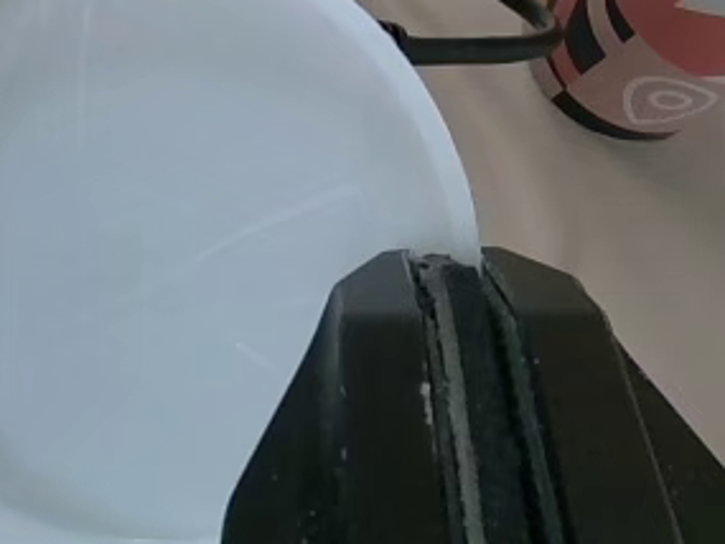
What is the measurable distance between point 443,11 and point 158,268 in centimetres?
20.3

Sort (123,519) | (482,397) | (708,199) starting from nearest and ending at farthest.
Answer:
(482,397), (123,519), (708,199)

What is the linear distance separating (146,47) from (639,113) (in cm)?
20.0

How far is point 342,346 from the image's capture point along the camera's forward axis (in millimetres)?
70

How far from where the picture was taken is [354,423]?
65 mm

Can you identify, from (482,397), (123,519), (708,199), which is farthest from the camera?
(708,199)

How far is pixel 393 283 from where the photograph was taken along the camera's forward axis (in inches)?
3.24

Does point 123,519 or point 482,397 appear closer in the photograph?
point 482,397

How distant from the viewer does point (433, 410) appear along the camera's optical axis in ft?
0.217

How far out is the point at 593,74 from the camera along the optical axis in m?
0.273

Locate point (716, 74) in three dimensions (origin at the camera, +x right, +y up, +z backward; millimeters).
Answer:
(89, 50, -246)

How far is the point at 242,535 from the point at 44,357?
0.051m

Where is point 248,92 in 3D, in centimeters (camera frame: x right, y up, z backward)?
(-1.3, 2.0, -10.9)

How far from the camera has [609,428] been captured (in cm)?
6.6

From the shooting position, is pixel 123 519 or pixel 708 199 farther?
pixel 708 199

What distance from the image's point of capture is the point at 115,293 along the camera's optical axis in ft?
0.357

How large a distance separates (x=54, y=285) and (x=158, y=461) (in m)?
0.022

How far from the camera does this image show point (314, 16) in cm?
10.7

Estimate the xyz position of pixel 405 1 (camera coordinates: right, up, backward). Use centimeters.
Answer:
(1.3, 8.0, -28.8)

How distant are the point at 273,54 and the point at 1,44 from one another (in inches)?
1.14

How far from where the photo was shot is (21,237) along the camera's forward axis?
0.107m

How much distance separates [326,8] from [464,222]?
0.092 ft
